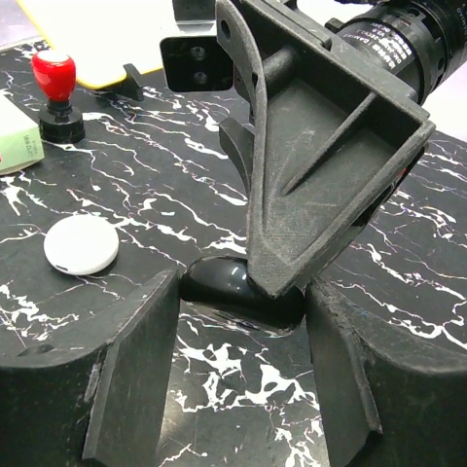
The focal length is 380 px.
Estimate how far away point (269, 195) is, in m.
0.13
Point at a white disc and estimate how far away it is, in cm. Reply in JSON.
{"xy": [81, 245], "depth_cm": 26.6}
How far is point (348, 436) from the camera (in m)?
0.08
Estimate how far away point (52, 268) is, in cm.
26.6
